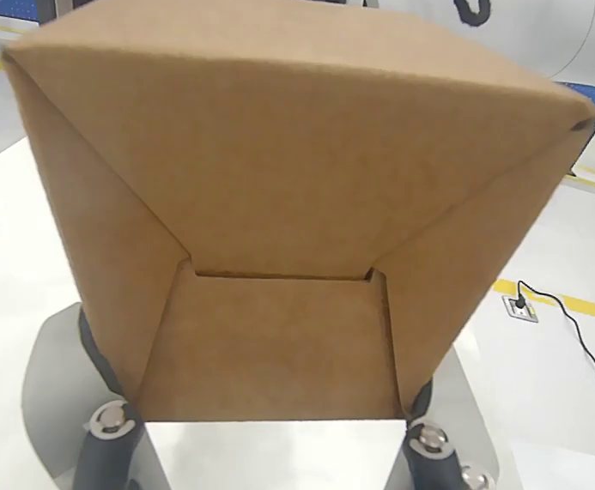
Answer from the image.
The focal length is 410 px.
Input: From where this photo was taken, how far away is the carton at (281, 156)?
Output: The carton at (281, 156) has a depth from the camera of 67 mm.
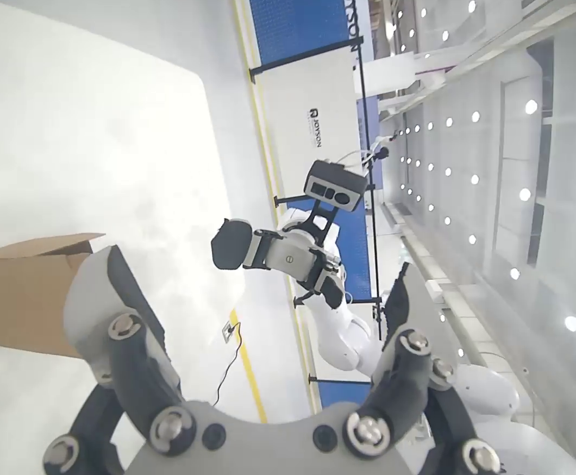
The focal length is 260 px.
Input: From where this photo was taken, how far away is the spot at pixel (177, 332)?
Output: The spot at pixel (177, 332) has a depth from the camera of 468 mm.
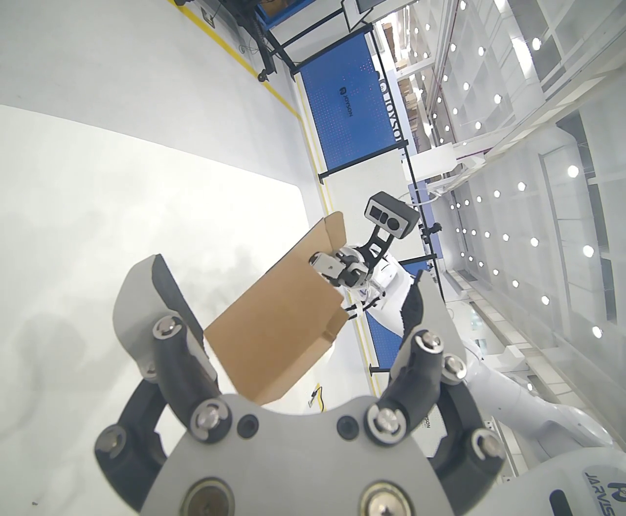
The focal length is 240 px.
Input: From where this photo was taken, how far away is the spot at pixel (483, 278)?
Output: The spot at pixel (483, 278) has a depth from the camera of 6032 mm.
